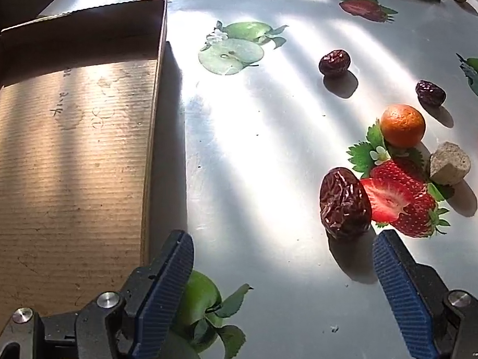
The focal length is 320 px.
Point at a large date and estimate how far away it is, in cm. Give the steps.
Pixel: (344, 203)
Edge pixels: (319, 215), (367, 193)
Size in pixels = sqrt((367 - 319)**2 + (215 - 193)**2) = 53 px
Real size ~ 2.9 cm
Distance from the camera = focal length * real size / size in pixels = 320 * 2.9 / 53 = 17.5 cm
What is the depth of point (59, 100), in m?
0.225
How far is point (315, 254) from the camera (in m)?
0.173
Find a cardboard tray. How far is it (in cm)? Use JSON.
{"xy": [40, 163], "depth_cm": 18.8}
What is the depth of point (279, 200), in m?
0.193
